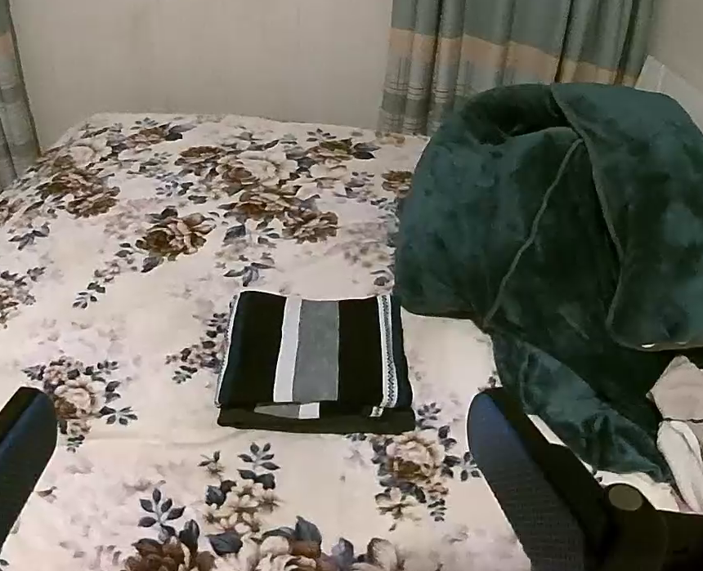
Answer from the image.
### So how far away from us is the bulky dark green blanket seen at (584, 243) in this picture (cm)? A rough figure will do. Leave out the unit.
80

### quick q: the spot at pixel (6, 249) farther from cam than the spot at pixel (157, 35)? Yes or no?
No

### Camera-wise, the spot at pixel (385, 15) or the spot at pixel (308, 421), which is closer?
spot at pixel (308, 421)

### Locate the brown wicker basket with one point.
Can't see any brown wicker basket

